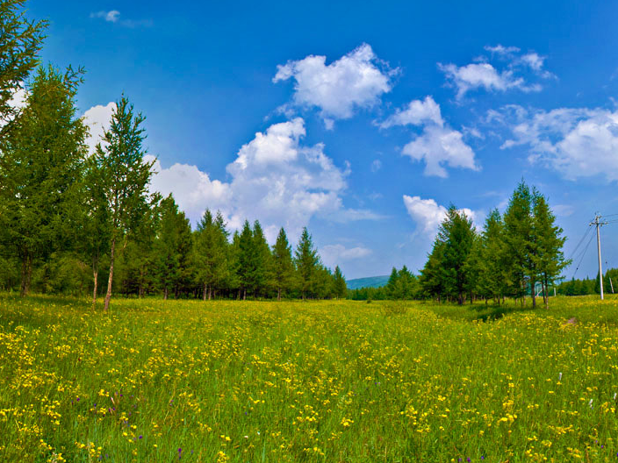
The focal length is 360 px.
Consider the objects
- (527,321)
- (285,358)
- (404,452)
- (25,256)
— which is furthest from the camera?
(25,256)

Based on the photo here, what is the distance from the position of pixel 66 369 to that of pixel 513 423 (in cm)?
659

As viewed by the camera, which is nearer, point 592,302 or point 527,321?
point 527,321

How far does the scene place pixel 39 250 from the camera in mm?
19444

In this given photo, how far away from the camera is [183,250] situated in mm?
48025

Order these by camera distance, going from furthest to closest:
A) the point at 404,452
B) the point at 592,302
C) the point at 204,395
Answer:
the point at 592,302 > the point at 204,395 > the point at 404,452

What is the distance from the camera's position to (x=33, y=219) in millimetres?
18443

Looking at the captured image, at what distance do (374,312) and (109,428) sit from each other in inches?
914

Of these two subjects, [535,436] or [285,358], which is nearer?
[535,436]

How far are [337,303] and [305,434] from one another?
43458mm

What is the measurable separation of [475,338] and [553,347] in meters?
2.12

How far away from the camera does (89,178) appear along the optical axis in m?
18.8

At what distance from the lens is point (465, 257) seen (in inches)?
1627

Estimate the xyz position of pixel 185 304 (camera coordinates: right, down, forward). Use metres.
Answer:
(-10.76, 6.35, 29.95)

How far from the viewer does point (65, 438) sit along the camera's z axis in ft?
11.2

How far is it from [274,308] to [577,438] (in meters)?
24.9

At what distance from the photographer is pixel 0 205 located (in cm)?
1737

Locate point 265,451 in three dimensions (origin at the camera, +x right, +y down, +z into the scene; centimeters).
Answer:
(-45, 223, 356)

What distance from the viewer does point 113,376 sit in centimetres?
548

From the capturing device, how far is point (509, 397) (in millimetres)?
5311

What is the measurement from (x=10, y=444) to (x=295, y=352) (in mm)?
5725

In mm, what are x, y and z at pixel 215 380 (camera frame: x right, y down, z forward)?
(-1536, 2417, 5642)
